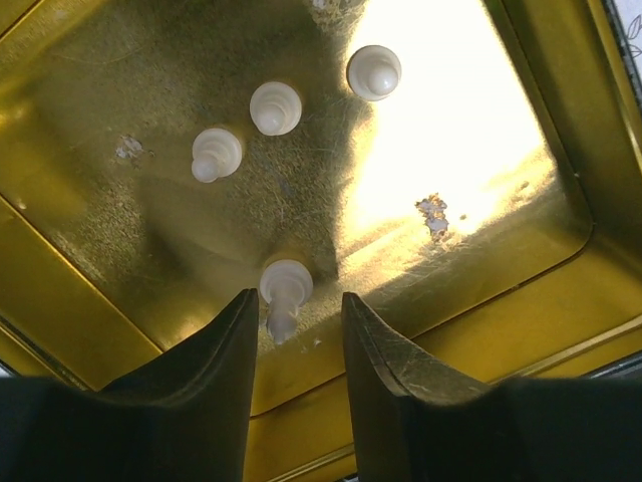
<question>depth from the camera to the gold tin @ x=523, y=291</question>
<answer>16.3 cm</answer>
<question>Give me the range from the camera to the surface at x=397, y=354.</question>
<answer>8.9 cm</answer>
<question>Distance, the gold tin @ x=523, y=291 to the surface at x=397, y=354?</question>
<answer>9.5 cm</answer>
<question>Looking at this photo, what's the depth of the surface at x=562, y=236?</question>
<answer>15.9 cm</answer>
